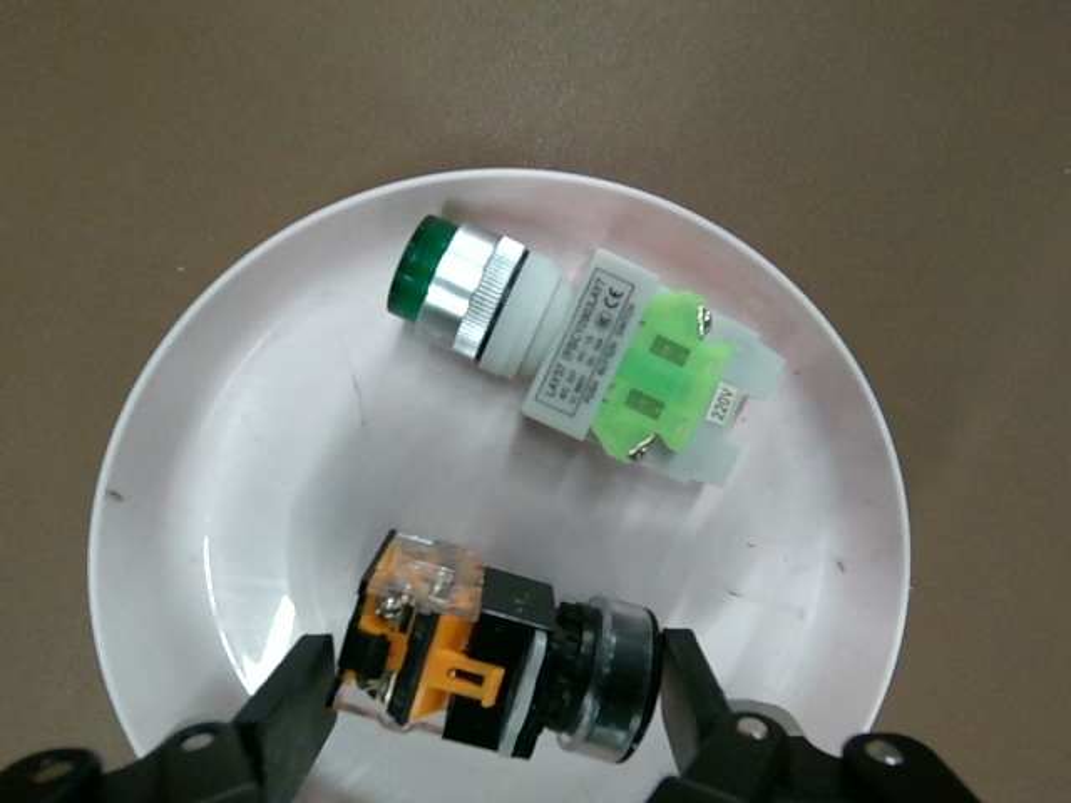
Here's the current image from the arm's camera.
**Question:** Do you think the green switch at (578,347) is too wide for the gripper fingers if they open to 7 centimeters? Yes or no?
**Answer:** No

**Question:** Which way in the image, up or down, should the robot move the orange switch at (486,651) to put it at the green switch at (578,347)?
**Answer:** up

